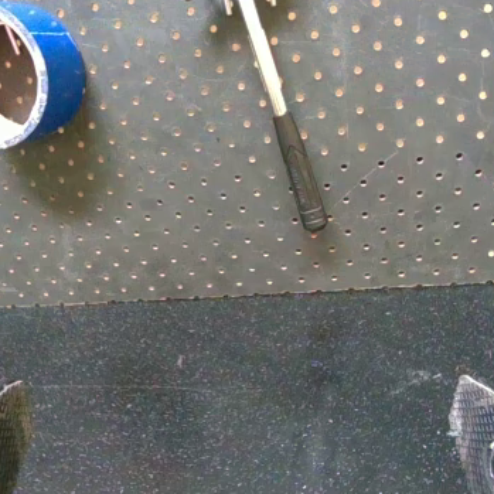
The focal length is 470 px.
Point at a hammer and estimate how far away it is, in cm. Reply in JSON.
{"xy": [314, 218], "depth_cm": 33.8}
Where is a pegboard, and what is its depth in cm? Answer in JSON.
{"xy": [490, 99], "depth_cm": 29.5}
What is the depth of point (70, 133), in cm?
35.1
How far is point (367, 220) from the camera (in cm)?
34.6
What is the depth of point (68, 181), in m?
0.371
